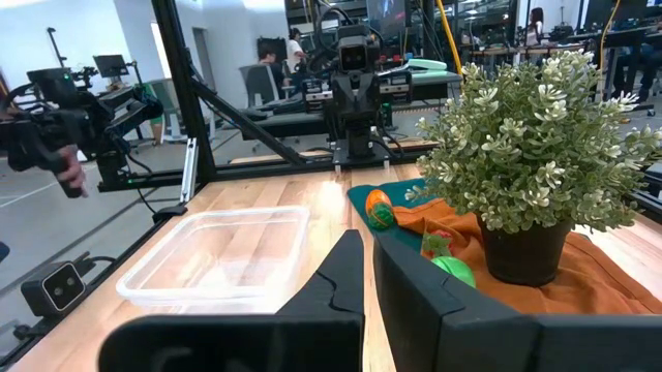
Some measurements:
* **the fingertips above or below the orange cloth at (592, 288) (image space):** Above
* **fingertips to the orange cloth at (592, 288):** Right 9.4 in, down 5.6 in and forward 6.5 in
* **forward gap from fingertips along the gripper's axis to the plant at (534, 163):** 6.1 in
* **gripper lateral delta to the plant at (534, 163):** Right 5.9 in
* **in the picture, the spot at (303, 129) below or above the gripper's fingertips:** Above
